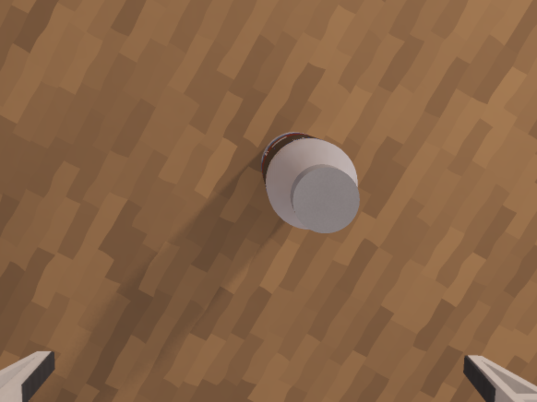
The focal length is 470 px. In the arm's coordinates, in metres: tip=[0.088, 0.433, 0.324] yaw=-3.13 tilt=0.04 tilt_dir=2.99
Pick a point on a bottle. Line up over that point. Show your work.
Bottle: pixel (316, 187)
Going straight down, the gripper lands at: (250, 191)
Offset right in the image ~ 0.027 m
Offset up in the image ~ 0.027 m
Image right, in the arm's axes = (cos(yaw), sin(yaw)) = (cos(-3.13), sin(-3.13)) = (-1.000, -0.012)
Image up, in the arm's axes = (-sin(yaw), cos(yaw)) = (0.012, -1.000)
Move = offset right * image right + offset up * image up = 0.027 * (-1.000, -0.012) + 0.027 * (0.012, -1.000) = (-0.027, -0.027) m
Goal = tip + move = (0.088, 0.433) + (-0.027, -0.027) = (0.061, 0.406) m
Distance to move = sqrt((-0.027)**2 + (-0.027)**2) = 0.038 m
Lined up to begin with (within 0.02 m)? 0.038 >= 0.02, so no
